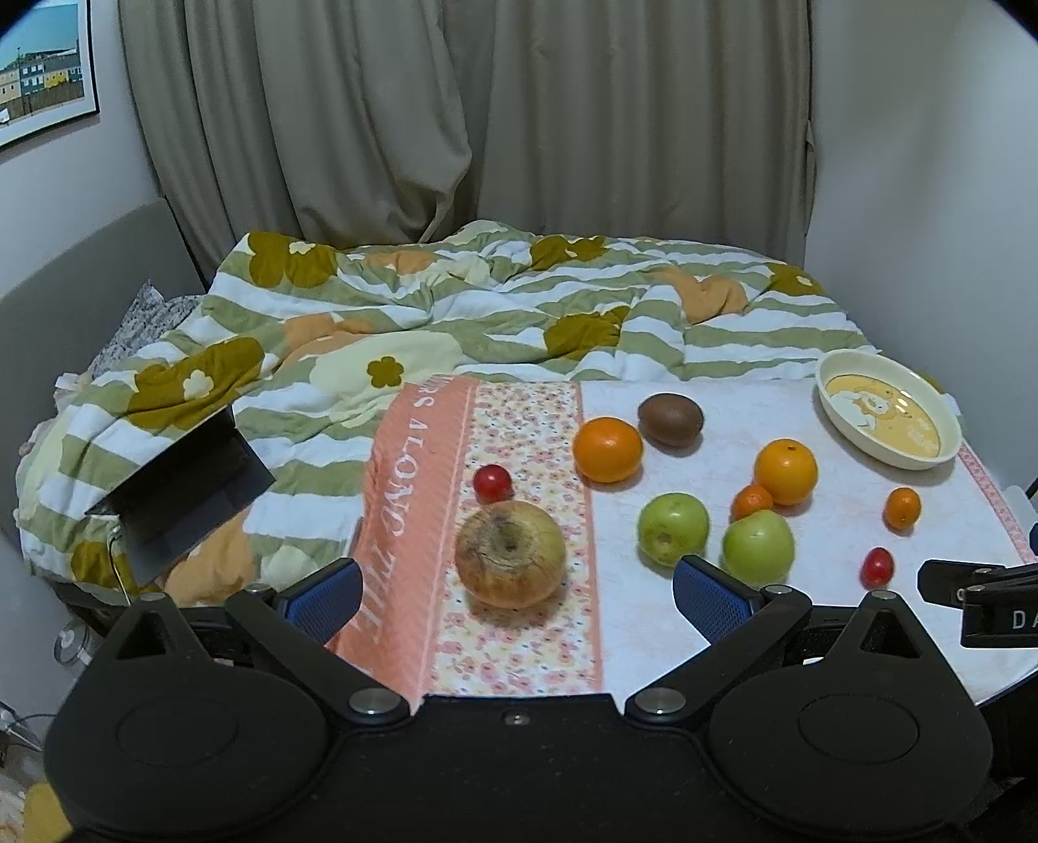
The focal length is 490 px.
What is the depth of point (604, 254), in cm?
121.0
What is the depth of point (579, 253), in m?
1.280
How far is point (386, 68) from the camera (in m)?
0.983
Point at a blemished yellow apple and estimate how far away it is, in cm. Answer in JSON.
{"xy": [510, 555], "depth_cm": 29.1}
